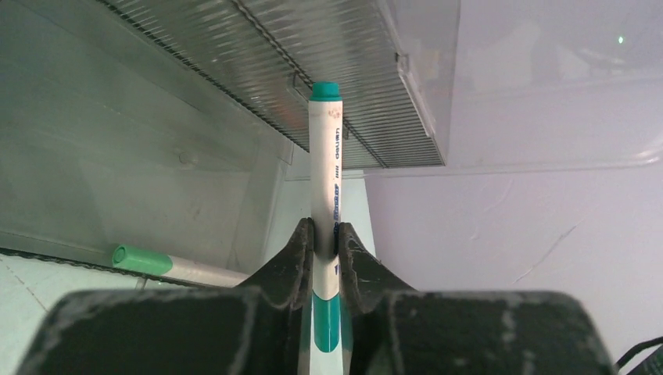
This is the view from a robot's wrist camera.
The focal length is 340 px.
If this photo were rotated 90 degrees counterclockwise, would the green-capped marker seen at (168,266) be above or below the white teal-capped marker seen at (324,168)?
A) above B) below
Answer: B
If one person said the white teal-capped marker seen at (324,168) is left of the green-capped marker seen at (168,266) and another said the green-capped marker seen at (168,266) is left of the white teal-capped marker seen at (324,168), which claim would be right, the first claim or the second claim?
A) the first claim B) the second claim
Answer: B
